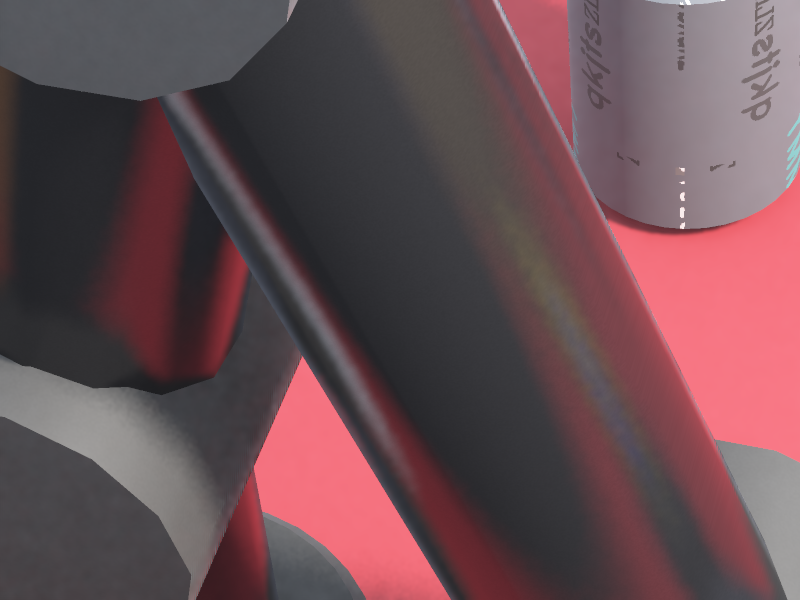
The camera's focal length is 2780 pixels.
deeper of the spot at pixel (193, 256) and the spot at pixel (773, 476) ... The spot at pixel (773, 476).
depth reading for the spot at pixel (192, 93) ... 53 cm.
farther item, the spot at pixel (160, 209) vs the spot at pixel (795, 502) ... The spot at pixel (795, 502).
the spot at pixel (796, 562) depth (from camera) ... 68 cm.
